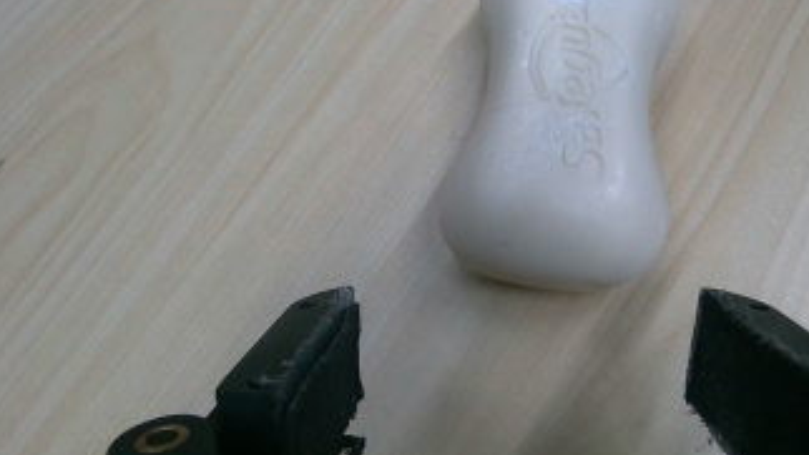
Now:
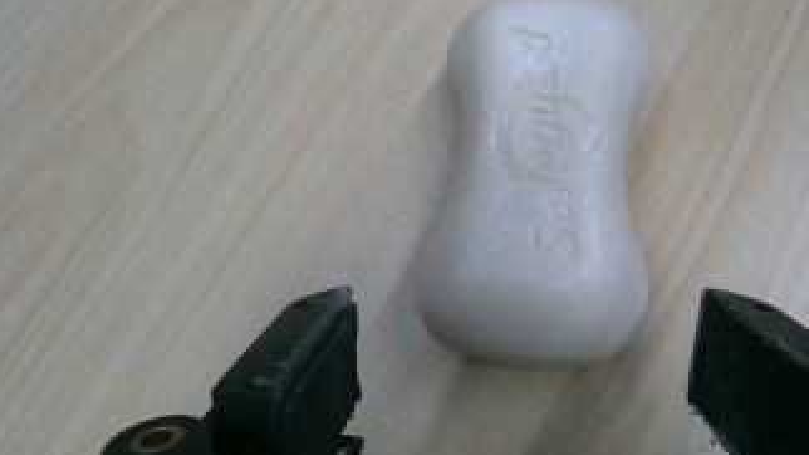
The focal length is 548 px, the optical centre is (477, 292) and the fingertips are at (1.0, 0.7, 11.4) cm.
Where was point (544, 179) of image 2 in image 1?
[572, 103]
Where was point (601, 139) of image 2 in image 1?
[629, 69]
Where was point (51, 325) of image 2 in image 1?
[77, 241]
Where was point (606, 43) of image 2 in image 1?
out of view
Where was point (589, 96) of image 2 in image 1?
[618, 29]
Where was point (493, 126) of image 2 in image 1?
[525, 53]
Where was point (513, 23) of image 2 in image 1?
out of view
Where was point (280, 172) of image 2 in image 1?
[309, 105]
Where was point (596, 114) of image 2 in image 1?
[625, 46]
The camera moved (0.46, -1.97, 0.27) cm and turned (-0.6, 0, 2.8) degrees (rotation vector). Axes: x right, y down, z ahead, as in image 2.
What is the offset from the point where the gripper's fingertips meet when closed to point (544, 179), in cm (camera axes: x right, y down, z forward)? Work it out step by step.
Match in image 1: (572, 103)
Lens distortion: small
With the camera's turn undone = (572, 103) rotated by (0.6, 0, -2.8) degrees = (563, 92)
Parallax in y = 92 - 179 = -87 px
Pixels from centre = 92 - 292 = -200 px
Depth = (focal length * move down - pixels from centre * move ahead) / parallax = (548 * (-1.97) - (-200) * 0.27) / (-87) = (-1079.56 - (-54)) / (-87) = -1025.56 / (-87) = 11.8 cm
Right of the camera = (x - centre x) * depth / focal length = (544 - 477) * 11.8 / 548 = 1.4 cm
Down from the camera = (y - centre y) * depth / focal length = (179 - 292) * 11.8 / 548 = -2.4 cm
Offset = (right, down, depth) - fingertips = (1.4, -2.4, 11.8) - (1.0, 0.7, 11.4) = (0.4, -3.1, 0.4) cm
Between the fingers? no
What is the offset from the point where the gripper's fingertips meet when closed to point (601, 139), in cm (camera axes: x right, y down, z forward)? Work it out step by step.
Match in image 1: (629, 69)
Lens distortion: small
With the camera's turn undone = (629, 69) rotated by (0.6, 0, -2.8) degrees = (618, 55)
Parallax in y = 55 - 139 = -84 px
Pixels from centre = 55 - 292 = -237 px
Depth = (focal length * move down - pixels from centre * move ahead) / parallax = (548 * (-1.97) - (-237) * 0.27) / (-84) = (-1079.56 - (-63.99)) / (-84) = -1015.57 / (-84) = 12.1 cm
Right of the camera = (x - centre x) * depth / focal length = (601 - 477) * 12.1 / 548 = 2.7 cm
Down from the camera = (y - centre y) * depth / focal length = (139 - 292) * 12.1 / 548 = -3.4 cm
Offset = (right, down, depth) - fingertips = (2.7, -3.4, 12.1) - (1.0, 0.7, 11.4) = (1.7, -4.1, 0.7) cm
Between the fingers? no
